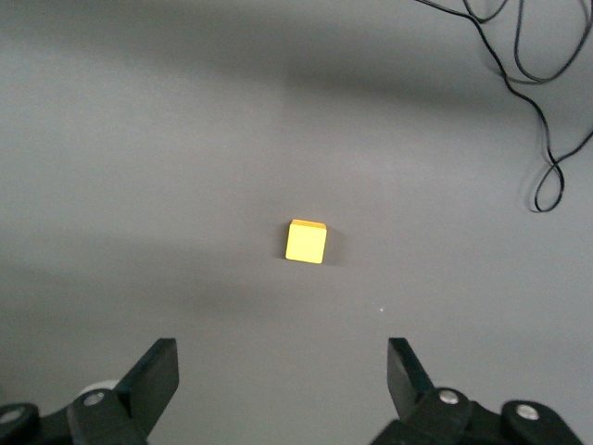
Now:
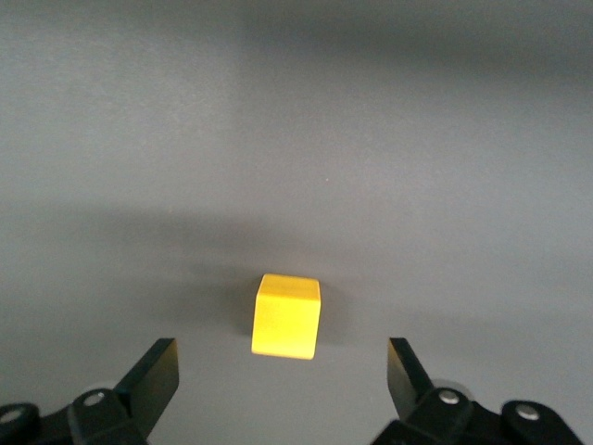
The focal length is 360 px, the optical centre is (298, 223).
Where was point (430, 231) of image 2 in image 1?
[391, 196]
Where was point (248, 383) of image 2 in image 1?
[279, 287]
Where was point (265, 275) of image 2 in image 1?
[293, 220]
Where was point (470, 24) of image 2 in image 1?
[414, 78]
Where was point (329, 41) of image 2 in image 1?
[334, 86]
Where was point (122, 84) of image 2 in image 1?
[217, 107]
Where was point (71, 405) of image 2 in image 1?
on the gripper
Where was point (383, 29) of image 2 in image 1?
[365, 80]
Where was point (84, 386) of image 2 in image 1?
[180, 286]
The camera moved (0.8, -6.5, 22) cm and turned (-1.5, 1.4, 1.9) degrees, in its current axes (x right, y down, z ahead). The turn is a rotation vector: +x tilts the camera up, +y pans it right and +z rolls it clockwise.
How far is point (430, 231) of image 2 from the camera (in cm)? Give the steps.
Same point in image 1: (391, 196)
Lens distortion: small
Without the rotation = (391, 196) rotated by (1.5, -1.4, -1.9) degrees = (381, 184)
Shift in x = 381 - 430 = -49 px
Pixels from centre = 381 - 298 = 83 px
Depth = (focal length * move right - pixels from centre * move ahead) / shift = (360 * 0.8 - 83 * 22) / (-49) = (288 - 1826) / (-49) = -1538 / (-49) = 31.4 cm
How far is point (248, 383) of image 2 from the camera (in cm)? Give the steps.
Same point in image 1: (279, 287)
Lens distortion: small
Without the rotation = (279, 287) rotated by (1.5, -1.4, -1.9) degrees = (272, 278)
Shift in y = 278 - 383 = -105 px
Pixels from centre = 278 - 223 = 55 px
Depth = (focal length * move down - pixels from centre * move ahead) / shift = (360 * (-6.5) - 55 * 22) / (-105) = (-2340 - 1210) / (-105) = -3550 / (-105) = 33.8 cm
